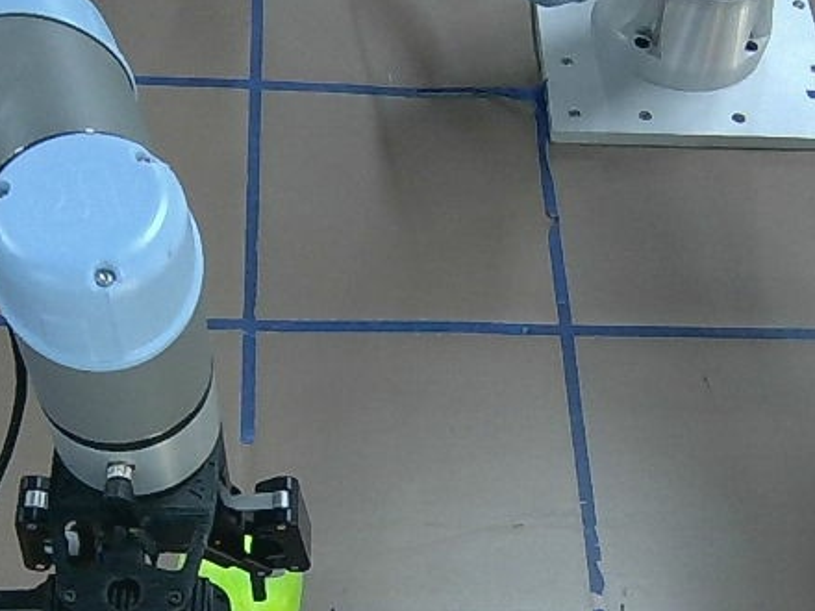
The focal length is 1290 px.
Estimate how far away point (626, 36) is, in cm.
109.4
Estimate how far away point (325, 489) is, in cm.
90.5
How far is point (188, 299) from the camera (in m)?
0.485
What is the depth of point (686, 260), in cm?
102.9
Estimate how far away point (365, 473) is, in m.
0.911
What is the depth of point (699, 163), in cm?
107.4
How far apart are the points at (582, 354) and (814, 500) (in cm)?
19.7
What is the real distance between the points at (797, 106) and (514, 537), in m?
0.485
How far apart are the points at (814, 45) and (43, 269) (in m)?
0.911
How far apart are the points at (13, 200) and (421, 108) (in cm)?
68.3
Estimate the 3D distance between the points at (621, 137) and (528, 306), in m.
0.197
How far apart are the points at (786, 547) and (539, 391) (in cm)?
20.4
